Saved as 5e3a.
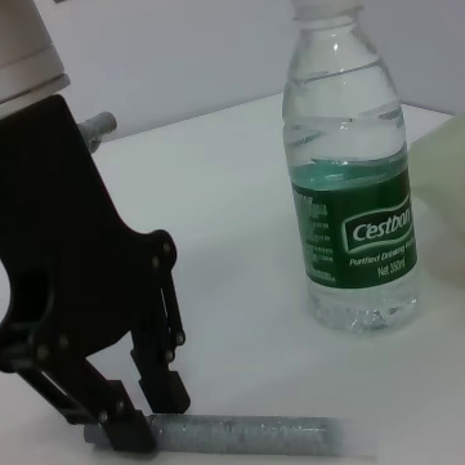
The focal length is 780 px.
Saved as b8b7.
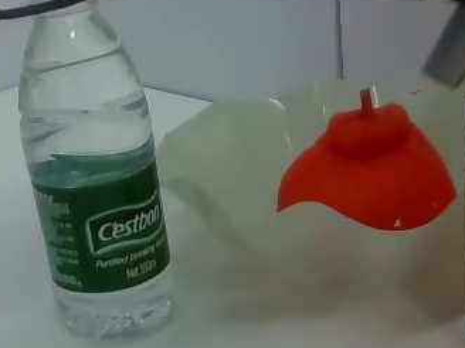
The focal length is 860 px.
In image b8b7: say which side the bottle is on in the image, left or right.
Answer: left
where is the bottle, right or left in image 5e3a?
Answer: right
